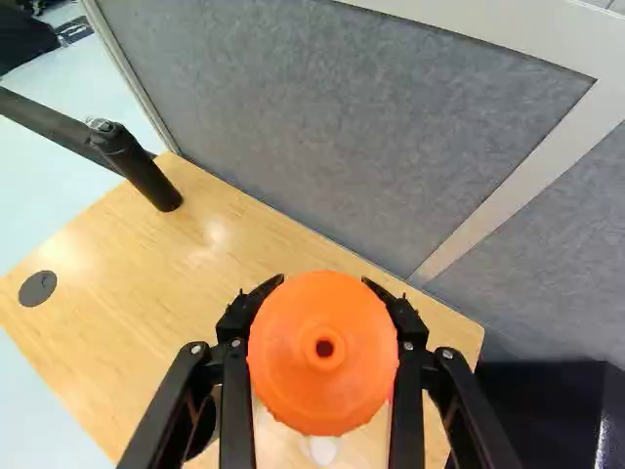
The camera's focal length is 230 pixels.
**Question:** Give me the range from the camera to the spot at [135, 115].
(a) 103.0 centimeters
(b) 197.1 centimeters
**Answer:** b

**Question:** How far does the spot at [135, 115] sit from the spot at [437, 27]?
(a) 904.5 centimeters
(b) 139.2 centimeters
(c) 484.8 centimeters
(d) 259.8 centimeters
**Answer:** d

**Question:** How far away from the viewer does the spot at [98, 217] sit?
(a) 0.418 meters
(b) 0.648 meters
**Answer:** b

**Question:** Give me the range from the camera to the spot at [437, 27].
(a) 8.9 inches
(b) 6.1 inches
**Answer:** a

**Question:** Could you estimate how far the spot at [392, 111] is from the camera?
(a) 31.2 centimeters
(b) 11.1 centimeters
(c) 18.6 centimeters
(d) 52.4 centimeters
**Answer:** a

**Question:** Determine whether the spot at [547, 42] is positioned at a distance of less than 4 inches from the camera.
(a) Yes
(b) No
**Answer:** b

